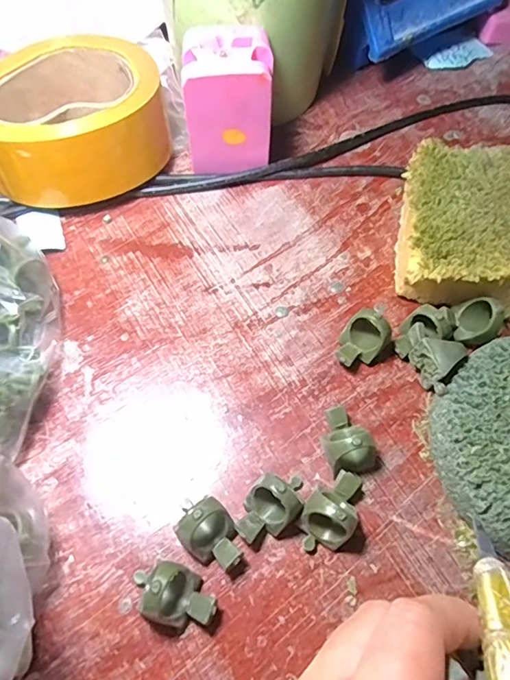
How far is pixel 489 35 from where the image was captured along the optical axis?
375 mm

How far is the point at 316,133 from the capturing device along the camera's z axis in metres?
0.334

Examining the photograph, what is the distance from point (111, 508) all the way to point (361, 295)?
16.3 centimetres

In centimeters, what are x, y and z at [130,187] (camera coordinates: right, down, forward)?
(-7.2, -8.8, 29.3)

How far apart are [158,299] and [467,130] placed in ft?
0.771

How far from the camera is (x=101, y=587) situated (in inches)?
8.06

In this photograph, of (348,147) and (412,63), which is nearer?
(348,147)

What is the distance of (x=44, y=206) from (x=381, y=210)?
19.5 centimetres

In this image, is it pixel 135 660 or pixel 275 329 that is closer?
pixel 135 660

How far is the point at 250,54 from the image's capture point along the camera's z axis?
0.834 feet

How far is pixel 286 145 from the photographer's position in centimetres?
32.6

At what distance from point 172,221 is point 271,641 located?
0.217m

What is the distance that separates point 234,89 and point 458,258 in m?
0.140

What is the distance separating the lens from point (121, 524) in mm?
217

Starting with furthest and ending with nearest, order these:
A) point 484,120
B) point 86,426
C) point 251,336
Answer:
point 484,120
point 251,336
point 86,426

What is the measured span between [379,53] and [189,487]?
0.289 metres

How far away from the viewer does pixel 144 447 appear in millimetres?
233

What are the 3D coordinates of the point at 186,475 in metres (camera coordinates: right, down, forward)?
(-0.031, 0.061, 0.227)

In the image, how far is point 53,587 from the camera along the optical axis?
0.672 feet

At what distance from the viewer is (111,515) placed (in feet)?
0.716

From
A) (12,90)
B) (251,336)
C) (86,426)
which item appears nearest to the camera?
(86,426)

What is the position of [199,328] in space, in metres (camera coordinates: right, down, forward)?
(-0.029, -0.006, 0.262)

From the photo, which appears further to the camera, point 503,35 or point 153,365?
point 503,35
